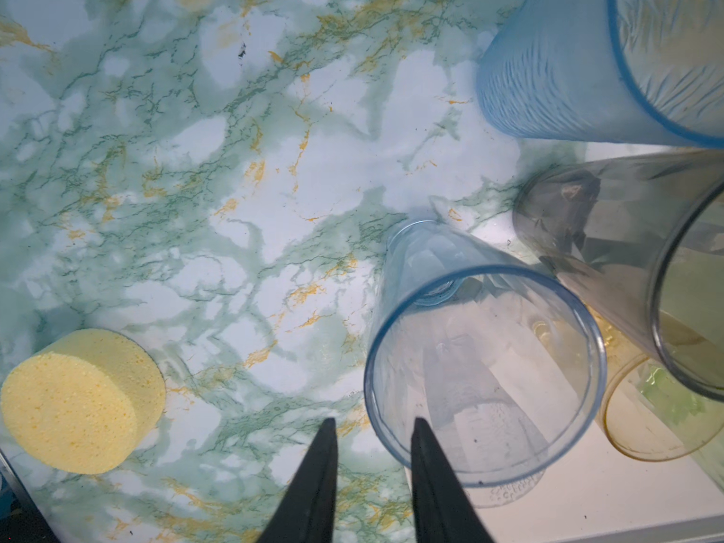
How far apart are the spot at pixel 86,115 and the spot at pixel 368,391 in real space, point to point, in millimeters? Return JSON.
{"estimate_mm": 261}

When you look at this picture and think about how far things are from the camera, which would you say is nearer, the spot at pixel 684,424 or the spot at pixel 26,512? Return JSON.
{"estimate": "spot at pixel 684,424"}

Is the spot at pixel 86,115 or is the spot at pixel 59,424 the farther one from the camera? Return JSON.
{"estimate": "spot at pixel 59,424"}

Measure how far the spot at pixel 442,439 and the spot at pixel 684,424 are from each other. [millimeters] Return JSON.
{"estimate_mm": 176}

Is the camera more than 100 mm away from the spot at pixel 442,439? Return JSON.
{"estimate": true}

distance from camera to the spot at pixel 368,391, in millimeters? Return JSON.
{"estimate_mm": 114}

